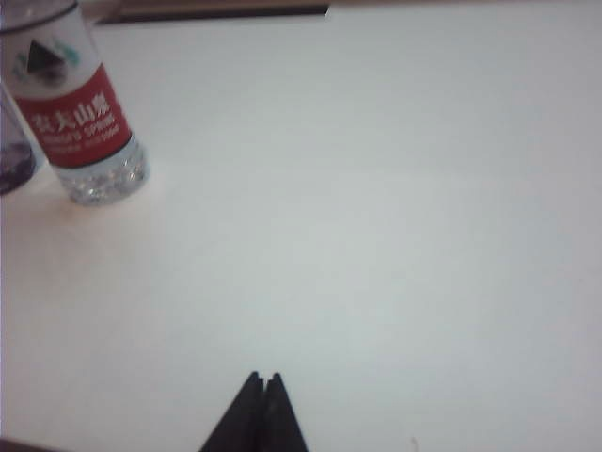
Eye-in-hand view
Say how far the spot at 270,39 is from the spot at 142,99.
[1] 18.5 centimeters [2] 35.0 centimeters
1
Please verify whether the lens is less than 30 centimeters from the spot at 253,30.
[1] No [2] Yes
1
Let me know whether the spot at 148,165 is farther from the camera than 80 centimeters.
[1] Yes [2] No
2
